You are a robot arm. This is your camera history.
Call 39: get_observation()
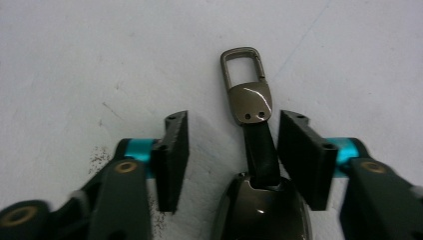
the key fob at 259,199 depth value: 8.6 centimeters.
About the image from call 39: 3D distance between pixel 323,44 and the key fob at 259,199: 9.2 centimeters.
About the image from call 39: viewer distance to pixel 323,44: 12.0 centimeters.
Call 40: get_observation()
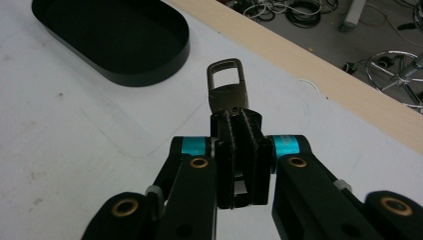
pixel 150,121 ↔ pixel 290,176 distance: 24.6 centimeters.
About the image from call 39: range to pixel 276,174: 9.0 centimeters.
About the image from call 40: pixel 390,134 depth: 29.7 centimeters.
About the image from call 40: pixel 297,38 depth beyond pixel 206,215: 119.0 centimeters.
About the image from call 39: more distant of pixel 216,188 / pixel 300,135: Pixel 216,188.
